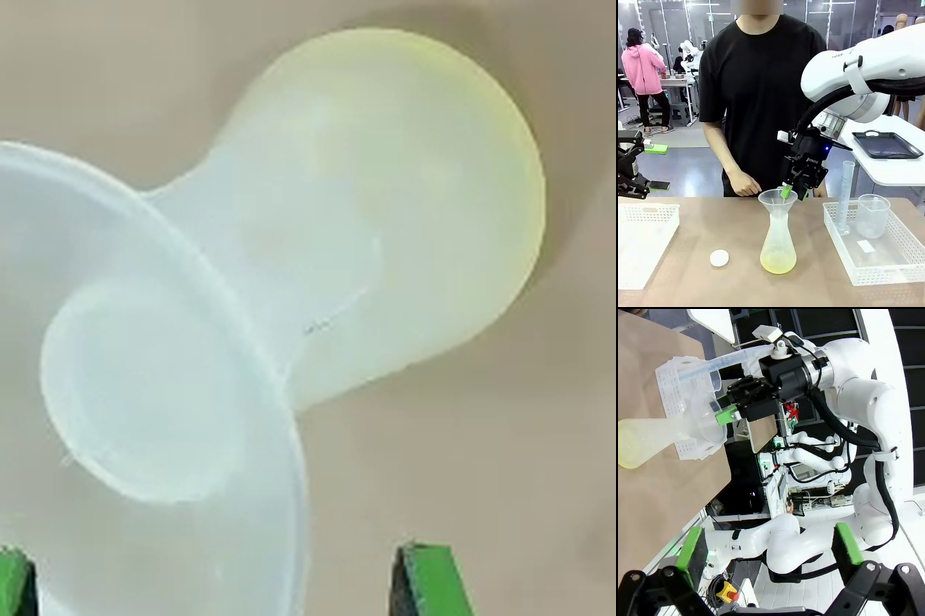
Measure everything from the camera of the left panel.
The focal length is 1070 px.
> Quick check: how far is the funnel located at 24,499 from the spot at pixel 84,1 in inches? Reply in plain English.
Straight-line distance, the funnel located at 24,499 to the spot at pixel 84,1: 8.6 in.
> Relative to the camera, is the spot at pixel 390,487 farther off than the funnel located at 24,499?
yes
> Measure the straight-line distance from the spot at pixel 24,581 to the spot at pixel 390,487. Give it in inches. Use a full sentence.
The spot at pixel 24,581 and the spot at pixel 390,487 sit about 10.0 in from each other.
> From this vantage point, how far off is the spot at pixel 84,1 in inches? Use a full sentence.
From where the picture was taken, the spot at pixel 84,1 is about 14.0 in away.
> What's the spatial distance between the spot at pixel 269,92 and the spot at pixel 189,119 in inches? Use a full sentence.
distance from the spot at pixel 269,92 to the spot at pixel 189,119 is roughly 1.7 in
